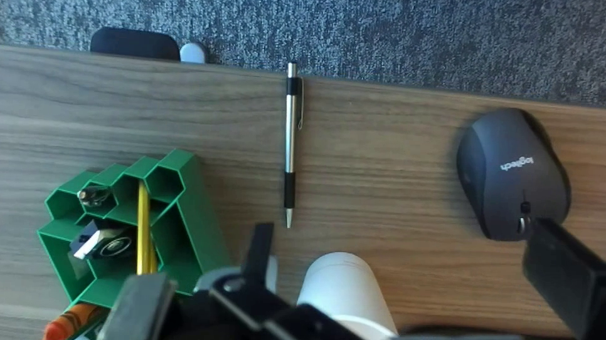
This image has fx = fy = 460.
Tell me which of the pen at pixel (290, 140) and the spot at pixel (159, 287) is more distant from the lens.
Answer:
the pen at pixel (290, 140)
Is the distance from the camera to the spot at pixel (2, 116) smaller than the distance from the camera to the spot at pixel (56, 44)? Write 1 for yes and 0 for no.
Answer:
1
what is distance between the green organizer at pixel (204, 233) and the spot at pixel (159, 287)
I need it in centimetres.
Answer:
22.6 cm
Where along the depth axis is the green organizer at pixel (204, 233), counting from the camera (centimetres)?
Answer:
33.3 cm
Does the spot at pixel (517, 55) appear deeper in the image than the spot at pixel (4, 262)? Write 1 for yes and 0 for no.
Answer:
1
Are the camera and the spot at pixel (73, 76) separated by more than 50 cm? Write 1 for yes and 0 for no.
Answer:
0
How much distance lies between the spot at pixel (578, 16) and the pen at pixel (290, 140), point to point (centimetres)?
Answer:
92.4 cm
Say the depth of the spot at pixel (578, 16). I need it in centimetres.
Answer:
97.6 cm
